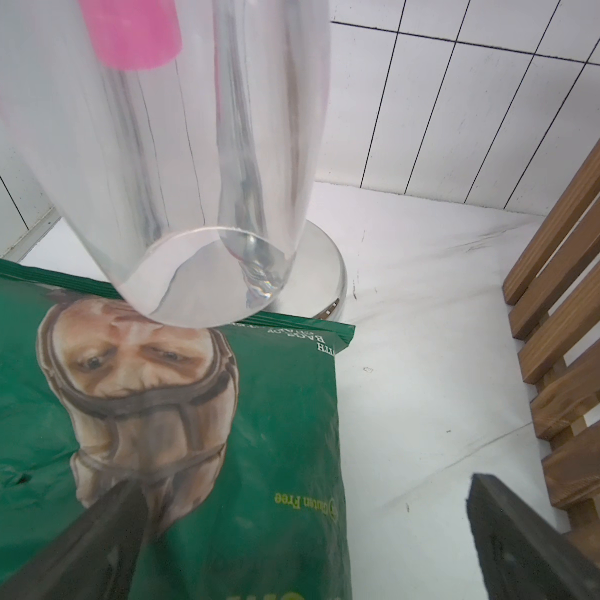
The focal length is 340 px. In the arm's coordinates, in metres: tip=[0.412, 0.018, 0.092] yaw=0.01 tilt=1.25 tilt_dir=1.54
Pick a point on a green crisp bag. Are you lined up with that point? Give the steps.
Green crisp bag: at (234, 403)
Spot straight below the gripper: (271, 554)
Error right in the picture: about -0.021 m
Error up in the picture: about 0.039 m
Picture right, in the arm's axes = (cos(yaw), sin(yaw)) = (cos(0.01), sin(0.01)) = (1.000, 0.010)
Picture up, in the arm's axes = (-sin(yaw), cos(yaw)) = (-0.010, 1.000)
Move = error right * picture right + error up * picture up = -0.021 * (1.000, 0.010) + 0.039 * (-0.010, 1.000) = (-0.021, 0.039) m
Target = tip + move = (0.412, 0.018) + (-0.021, 0.039) = (0.391, 0.057) m
Length of the move = sqrt((-0.021)^2 + 0.039^2) = 0.044 m
Lined up (within 0.02 m)? 0.044 >= 0.02, so no
